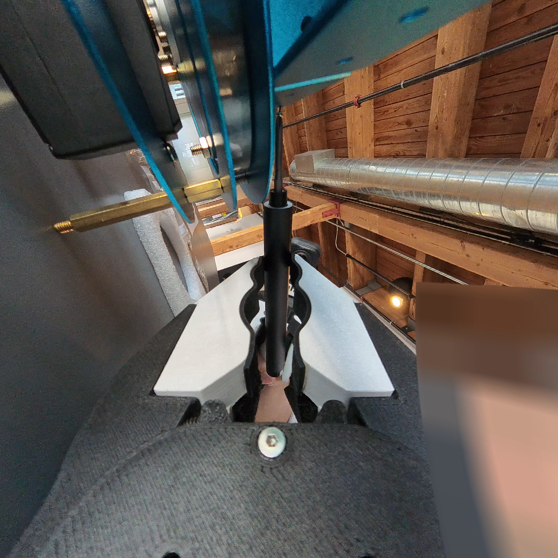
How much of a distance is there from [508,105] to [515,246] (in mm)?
1048

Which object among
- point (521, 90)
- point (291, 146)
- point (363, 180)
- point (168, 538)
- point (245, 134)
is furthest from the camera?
point (291, 146)

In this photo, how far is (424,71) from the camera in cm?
214.6

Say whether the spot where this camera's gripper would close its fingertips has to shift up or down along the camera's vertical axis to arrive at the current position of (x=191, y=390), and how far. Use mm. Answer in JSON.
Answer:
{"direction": "down", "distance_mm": 45}

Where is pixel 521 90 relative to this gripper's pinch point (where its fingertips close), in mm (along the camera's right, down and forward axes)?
(1649, -1270, 1440)

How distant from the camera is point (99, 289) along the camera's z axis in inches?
3.92

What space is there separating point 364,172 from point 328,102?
2031 mm

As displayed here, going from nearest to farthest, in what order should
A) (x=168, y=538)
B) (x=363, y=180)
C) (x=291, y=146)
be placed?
(x=168, y=538), (x=363, y=180), (x=291, y=146)

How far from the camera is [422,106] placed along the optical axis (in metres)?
2.261

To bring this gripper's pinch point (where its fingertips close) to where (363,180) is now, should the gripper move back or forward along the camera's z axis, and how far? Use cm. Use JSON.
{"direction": "forward", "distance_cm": 222.7}

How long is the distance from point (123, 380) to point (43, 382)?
1.8 centimetres

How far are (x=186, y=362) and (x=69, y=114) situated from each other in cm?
8.2

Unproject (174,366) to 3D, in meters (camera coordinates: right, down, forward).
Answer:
(-0.032, 0.026, 0.070)

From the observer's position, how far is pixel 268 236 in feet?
0.414

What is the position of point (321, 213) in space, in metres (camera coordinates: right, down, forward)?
(0.602, -0.924, 3.286)

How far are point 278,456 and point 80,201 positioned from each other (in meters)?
0.133

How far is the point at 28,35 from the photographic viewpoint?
61 millimetres

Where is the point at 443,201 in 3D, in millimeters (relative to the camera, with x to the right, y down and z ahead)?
(1158, -547, 1653)

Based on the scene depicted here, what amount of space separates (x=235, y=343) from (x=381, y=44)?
0.260 feet

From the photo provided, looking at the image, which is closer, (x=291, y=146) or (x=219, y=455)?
(x=219, y=455)

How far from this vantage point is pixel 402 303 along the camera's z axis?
299.1cm

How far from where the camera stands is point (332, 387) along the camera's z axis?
65mm

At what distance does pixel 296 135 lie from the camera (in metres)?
4.588

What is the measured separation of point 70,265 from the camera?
0.287ft

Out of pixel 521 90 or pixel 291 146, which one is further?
pixel 291 146

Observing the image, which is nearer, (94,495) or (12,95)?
(94,495)

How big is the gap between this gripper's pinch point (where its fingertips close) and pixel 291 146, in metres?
5.302
